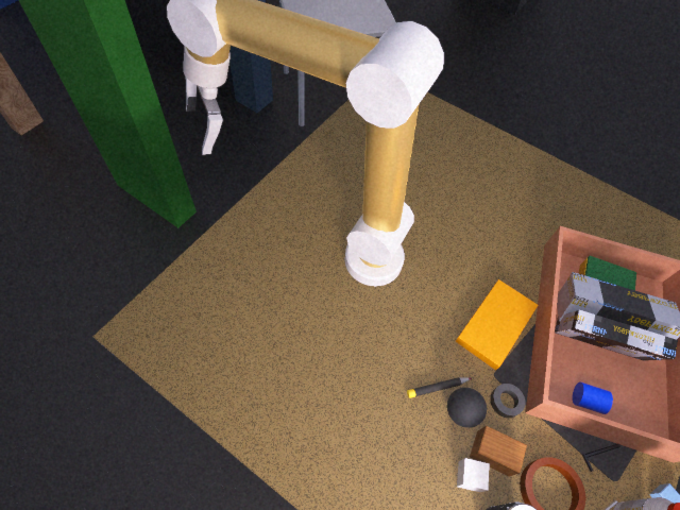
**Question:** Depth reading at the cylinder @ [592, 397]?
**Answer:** Roughly 830 millimetres.

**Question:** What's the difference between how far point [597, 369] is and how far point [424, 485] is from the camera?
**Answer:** Roughly 118 millimetres.

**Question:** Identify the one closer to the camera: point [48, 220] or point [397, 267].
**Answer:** The closer one is point [397, 267].

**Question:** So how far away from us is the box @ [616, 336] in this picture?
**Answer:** 837 millimetres from the camera.

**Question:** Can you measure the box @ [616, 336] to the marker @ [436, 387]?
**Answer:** I'd say 330 millimetres.

